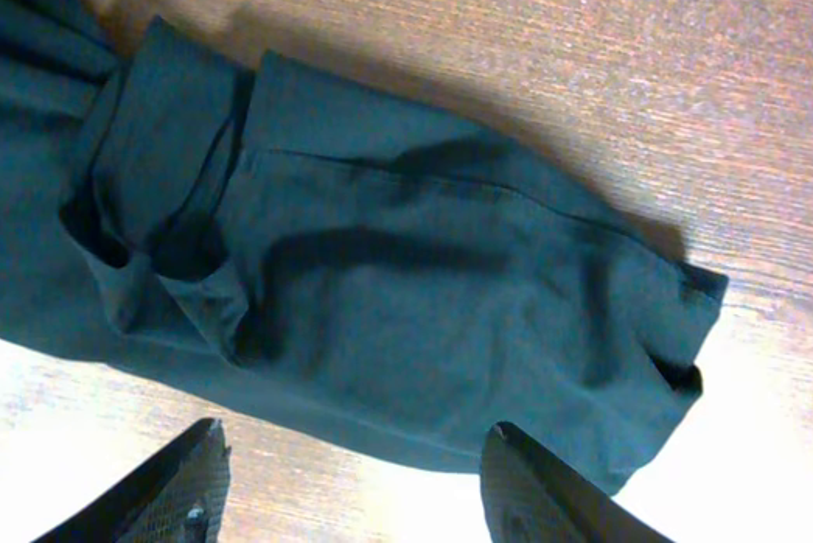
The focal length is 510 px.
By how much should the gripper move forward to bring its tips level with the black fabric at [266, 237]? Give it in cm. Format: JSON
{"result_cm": 14.3}
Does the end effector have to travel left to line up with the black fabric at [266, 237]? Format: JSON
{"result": true}
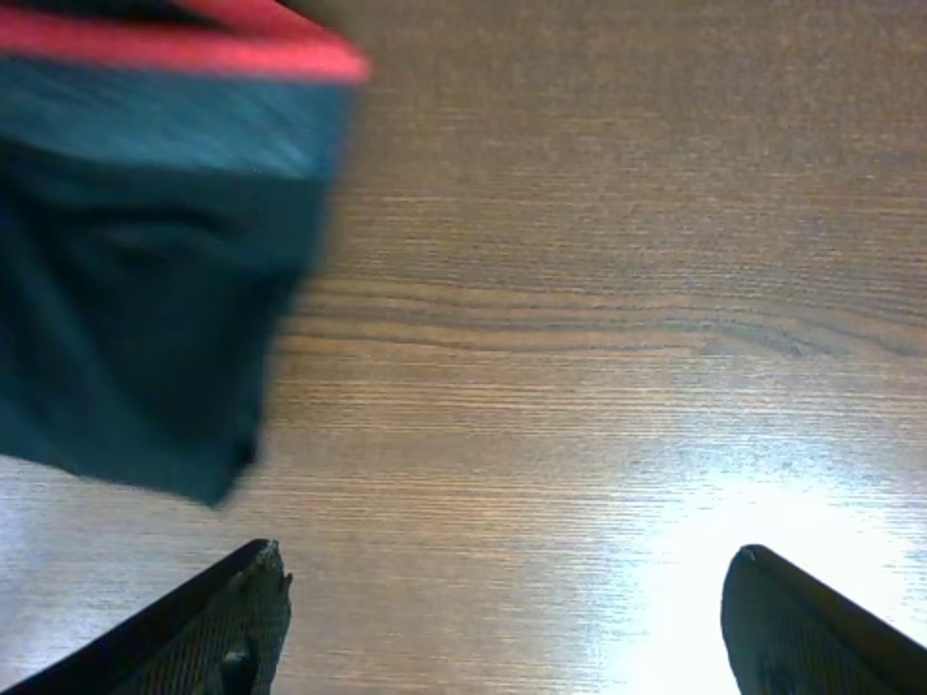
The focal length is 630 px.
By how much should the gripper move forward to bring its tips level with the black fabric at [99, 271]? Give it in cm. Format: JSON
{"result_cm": 20.7}
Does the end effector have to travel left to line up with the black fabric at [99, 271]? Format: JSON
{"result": true}
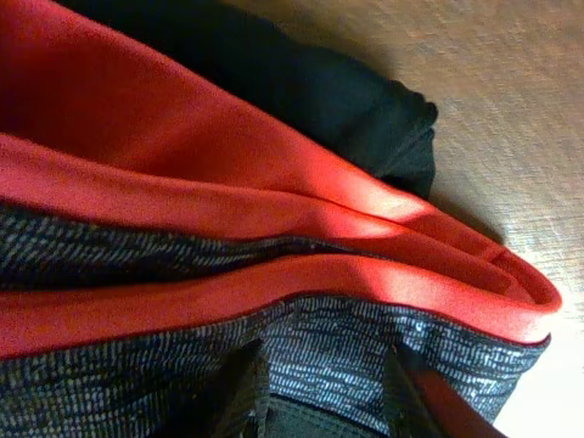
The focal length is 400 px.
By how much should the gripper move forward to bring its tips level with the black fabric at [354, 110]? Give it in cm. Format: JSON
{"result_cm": 3.4}
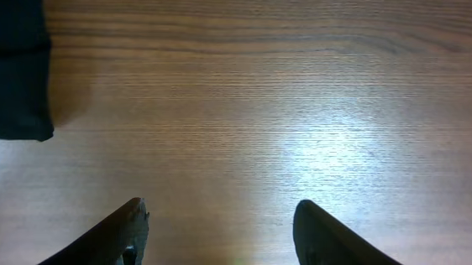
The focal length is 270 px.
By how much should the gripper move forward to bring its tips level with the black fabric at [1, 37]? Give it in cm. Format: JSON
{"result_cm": 14.9}
